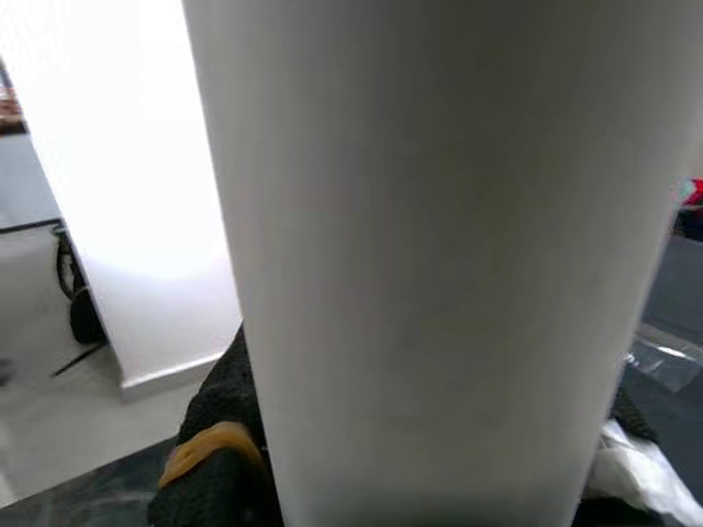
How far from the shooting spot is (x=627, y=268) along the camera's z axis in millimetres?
53

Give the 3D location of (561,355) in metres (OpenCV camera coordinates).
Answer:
(0.025, 0.012, 0.053)

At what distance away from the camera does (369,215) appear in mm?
49

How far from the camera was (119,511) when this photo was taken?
24.9 cm

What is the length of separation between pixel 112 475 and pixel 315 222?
300 millimetres

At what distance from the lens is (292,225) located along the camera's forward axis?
51mm

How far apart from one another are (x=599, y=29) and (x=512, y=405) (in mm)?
42

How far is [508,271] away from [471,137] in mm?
15

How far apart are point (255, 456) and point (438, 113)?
0.173 ft

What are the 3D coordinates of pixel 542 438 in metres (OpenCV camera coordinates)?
(0.025, 0.024, 0.058)

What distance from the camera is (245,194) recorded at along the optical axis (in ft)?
0.17

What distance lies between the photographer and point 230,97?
51 mm

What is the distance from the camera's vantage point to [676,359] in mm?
315

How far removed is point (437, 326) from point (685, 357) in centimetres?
35.7

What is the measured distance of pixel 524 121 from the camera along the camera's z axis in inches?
1.75

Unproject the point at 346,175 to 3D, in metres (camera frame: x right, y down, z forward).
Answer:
(-0.001, -0.009, 0.048)

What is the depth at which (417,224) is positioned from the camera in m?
0.05
